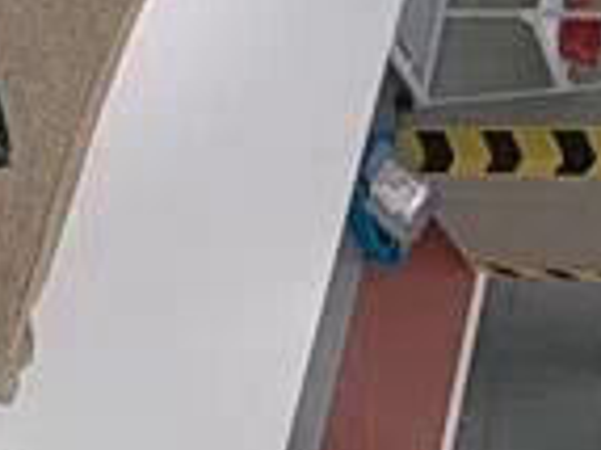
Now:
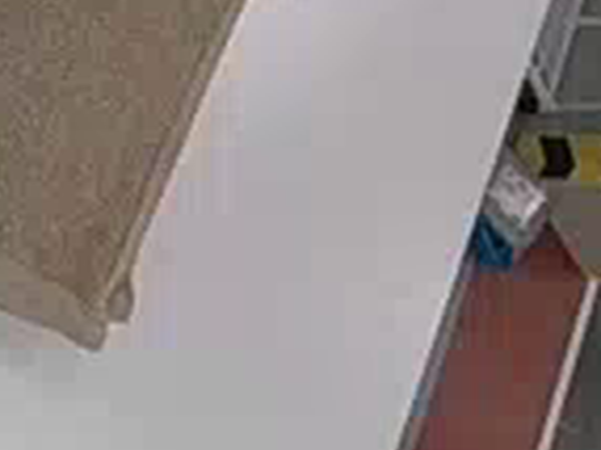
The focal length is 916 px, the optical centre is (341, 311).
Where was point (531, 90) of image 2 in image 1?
[405, 86]
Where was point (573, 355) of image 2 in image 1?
[468, 348]
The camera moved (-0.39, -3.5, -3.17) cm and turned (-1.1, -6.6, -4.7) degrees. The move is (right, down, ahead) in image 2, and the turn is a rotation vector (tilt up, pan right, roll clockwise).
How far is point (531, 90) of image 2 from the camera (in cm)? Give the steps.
Same point in image 1: (405, 86)
Lens distortion: small
Corrected for the turn = (405, 86) rotated by (1.1, 6.6, 4.7) degrees = (532, 74)
Disparity in y = 74 − 90 = -16 px
Pixels from centre = 74 − 311 = -237 px
Depth = (focal length × move down − pixels from centre × move ahead) / disparity = (916 × (-3.5) − (-237) × (-3.17)) / (-16) = (-3206 − 751.29) / (-16) = -3957.29 / (-16) = 247.3 cm
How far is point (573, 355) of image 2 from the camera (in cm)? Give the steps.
Same point in image 1: (468, 348)
Lens distortion: small
Corrected for the turn = (468, 348) rotated by (1.1, 6.6, 4.7) degrees = (575, 346)
Disparity in y = 346 − 355 = -9 px, too small to triangulate
Depth by eye ≈ 322.1 cm
